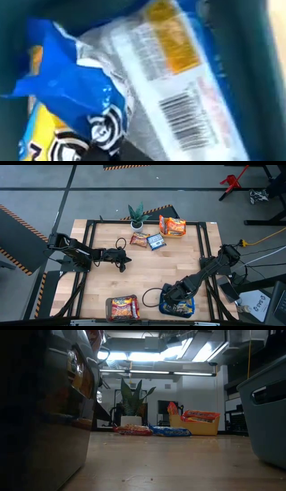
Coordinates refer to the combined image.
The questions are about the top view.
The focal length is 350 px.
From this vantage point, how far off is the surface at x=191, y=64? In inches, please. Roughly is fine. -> 7 inches
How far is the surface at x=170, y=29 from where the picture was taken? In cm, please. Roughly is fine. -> 17 centimeters
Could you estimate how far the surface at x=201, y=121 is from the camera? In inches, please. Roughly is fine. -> 7 inches
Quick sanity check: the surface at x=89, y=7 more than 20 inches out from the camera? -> no
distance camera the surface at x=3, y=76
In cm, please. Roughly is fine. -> 18 centimeters
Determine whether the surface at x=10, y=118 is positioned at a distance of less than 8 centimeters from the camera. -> no
